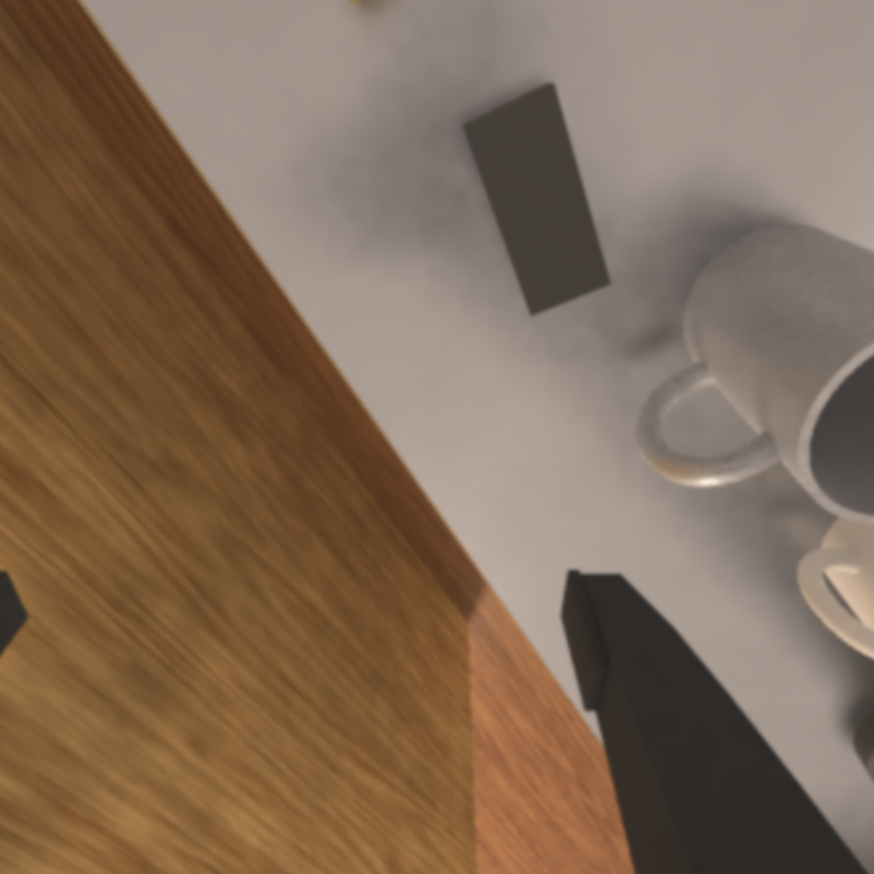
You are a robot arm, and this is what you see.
Depth-wise, along the approach, the block located at [538, 198] lies in front of the fingers by 15.7 cm.
Depth-wise, along the approach, pixel [194, 10] lies in front of the fingers by 17.9 cm.
Depth-wise, along the approach, pixel [777, 590] lies in front of the fingers by 16.9 cm.
With respect to the gripper tips, the lateral displacement of the block located at [538, 198] is 6.6 cm to the right.
